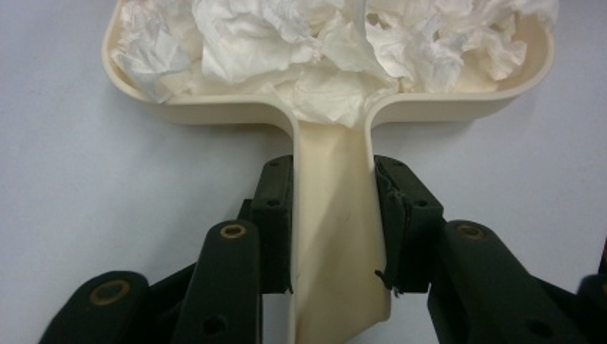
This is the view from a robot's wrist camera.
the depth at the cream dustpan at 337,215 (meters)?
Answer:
0.095 meters.
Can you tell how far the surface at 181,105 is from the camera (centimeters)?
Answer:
9.8 centimeters.
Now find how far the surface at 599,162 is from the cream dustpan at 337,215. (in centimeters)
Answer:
13.1 centimeters.
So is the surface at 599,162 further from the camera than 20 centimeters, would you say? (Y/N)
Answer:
N.
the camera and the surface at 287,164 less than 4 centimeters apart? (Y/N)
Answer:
N.
